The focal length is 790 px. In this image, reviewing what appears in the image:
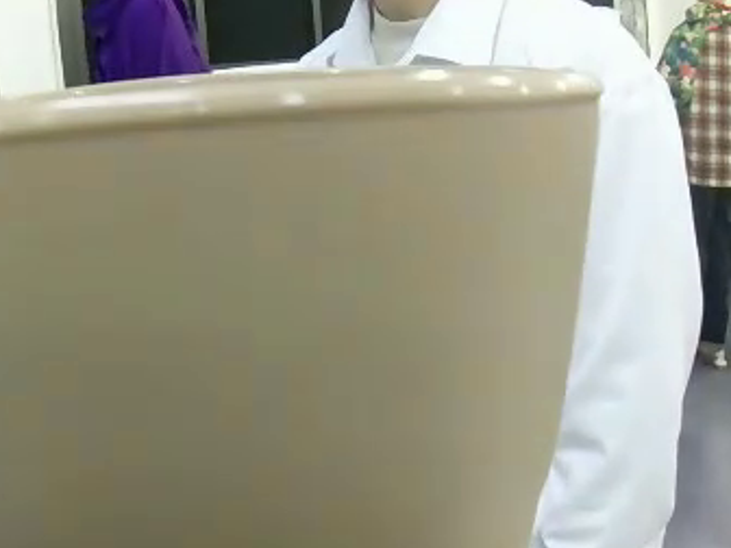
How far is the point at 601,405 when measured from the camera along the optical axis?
0.577 m

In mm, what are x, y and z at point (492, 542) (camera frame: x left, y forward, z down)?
(-13, 76, 27)

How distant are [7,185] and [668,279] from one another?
569 millimetres

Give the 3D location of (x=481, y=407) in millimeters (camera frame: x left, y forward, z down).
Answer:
(-10, 68, 12)

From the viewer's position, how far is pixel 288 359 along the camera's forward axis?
60mm

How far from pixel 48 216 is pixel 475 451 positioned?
0.042 metres

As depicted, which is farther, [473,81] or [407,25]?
[407,25]

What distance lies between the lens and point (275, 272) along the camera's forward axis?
0.190 feet

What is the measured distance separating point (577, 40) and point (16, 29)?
4.039m

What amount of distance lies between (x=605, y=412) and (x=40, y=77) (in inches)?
160.95

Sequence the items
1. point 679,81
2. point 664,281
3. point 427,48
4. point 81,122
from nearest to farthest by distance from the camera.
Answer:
point 81,122, point 664,281, point 427,48, point 679,81

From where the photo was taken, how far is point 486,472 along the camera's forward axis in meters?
0.072

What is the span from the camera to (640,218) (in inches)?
21.66

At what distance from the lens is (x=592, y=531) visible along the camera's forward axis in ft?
1.946

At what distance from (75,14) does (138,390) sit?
4654 millimetres

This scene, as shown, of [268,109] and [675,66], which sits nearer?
[268,109]

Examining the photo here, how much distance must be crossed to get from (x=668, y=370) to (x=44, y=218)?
58.4 centimetres

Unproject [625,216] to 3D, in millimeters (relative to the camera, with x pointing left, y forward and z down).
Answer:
(-187, 550, -44)

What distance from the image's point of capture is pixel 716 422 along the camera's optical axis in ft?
9.224

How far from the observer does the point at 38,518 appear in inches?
2.61

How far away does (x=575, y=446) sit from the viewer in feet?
1.952

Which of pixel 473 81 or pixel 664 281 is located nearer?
pixel 473 81

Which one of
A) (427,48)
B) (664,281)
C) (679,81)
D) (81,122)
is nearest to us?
(81,122)
